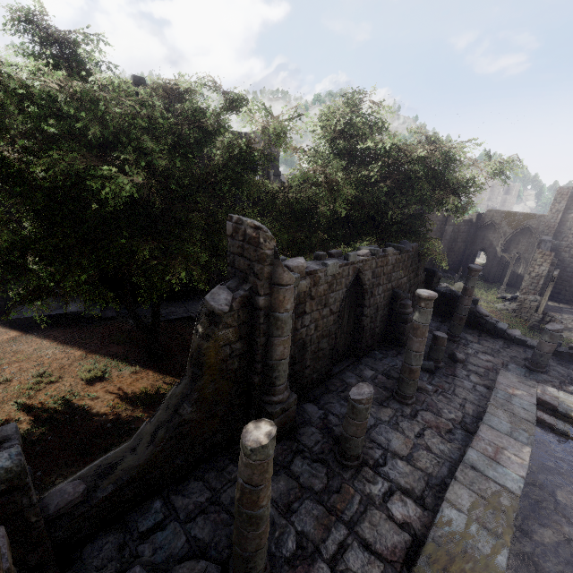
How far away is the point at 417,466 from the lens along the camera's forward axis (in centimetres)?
759

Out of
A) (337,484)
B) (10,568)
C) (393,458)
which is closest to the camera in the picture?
(10,568)

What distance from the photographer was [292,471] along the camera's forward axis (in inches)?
284

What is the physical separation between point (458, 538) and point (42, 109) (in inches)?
483

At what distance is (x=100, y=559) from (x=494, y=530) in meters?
7.74

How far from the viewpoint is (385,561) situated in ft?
18.5

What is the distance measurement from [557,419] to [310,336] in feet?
31.0

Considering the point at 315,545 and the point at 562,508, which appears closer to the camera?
the point at 315,545

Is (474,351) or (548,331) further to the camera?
(474,351)

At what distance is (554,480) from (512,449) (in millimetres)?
1362

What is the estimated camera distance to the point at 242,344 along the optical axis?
6855 millimetres

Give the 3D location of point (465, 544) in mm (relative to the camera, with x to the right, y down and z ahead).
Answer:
(3556, 5142, 5703)

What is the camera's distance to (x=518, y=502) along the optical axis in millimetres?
6613

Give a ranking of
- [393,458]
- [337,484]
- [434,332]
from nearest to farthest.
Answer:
1. [337,484]
2. [393,458]
3. [434,332]

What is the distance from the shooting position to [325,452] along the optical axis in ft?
25.6

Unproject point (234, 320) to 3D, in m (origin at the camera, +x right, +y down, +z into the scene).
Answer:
(-1.18, 0.77, 6.43)

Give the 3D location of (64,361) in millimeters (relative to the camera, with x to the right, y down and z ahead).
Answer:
(-9390, 3168, 12141)

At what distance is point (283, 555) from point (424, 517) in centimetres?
328

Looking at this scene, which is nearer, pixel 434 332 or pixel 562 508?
pixel 562 508

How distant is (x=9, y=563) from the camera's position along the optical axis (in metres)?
3.35

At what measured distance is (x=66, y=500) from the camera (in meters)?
5.04

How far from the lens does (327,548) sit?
18.8 feet

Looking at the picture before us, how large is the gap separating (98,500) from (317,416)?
581 cm
